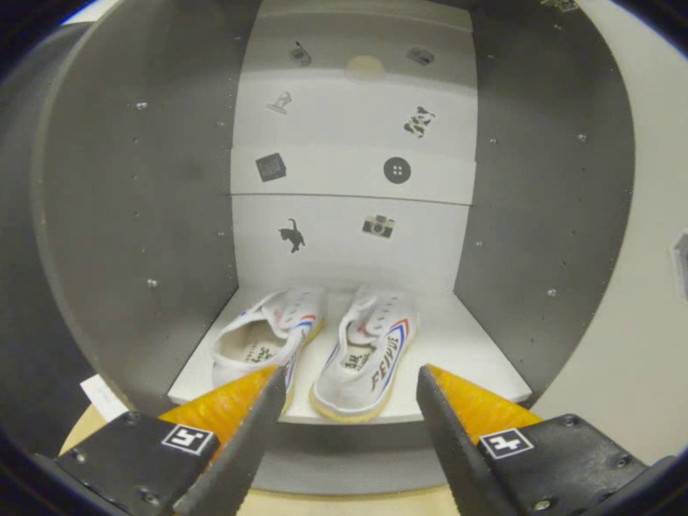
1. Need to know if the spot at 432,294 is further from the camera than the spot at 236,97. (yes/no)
Yes.
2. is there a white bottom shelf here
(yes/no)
Yes.
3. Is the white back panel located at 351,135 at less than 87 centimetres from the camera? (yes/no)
Yes.
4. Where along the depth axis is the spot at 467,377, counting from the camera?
Roughly 23.8 centimetres.
